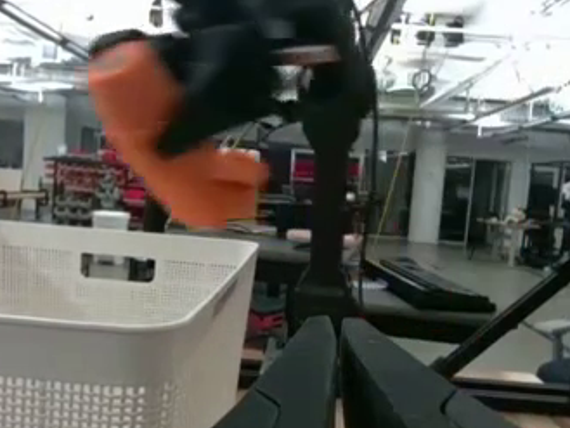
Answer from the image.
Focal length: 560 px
* **the spot at pixel (194,319) depth (from camera) (metres):** 0.25
* **the spot at pixel (456,78) depth (from camera) (metres):** 5.24
* **the spot at pixel (7,423) depth (from camera) (metres):** 0.22
